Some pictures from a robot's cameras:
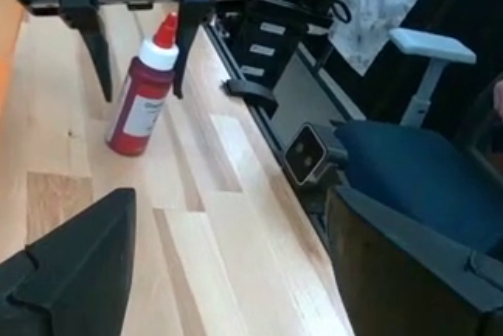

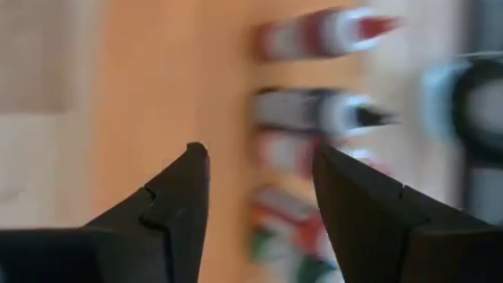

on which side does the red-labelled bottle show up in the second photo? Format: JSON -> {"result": "right"}
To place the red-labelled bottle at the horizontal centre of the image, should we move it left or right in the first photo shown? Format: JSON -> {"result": "right"}
